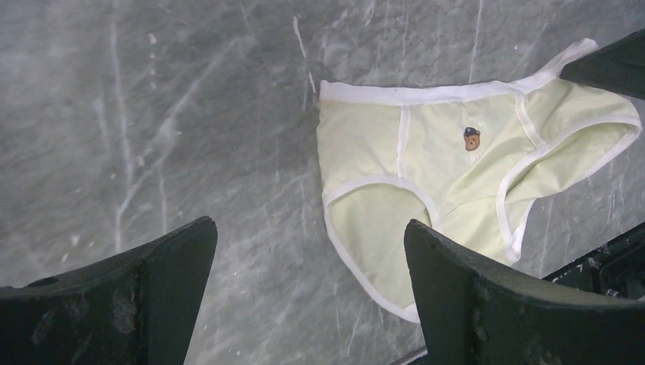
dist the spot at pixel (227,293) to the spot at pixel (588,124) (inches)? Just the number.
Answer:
13.1
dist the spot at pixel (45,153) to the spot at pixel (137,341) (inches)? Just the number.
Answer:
7.3
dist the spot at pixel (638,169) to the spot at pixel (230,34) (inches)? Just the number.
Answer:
19.2
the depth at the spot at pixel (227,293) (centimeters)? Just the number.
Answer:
25.5
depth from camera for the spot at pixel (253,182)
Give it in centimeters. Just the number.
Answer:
25.1
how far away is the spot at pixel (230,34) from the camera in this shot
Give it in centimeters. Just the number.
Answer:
23.4
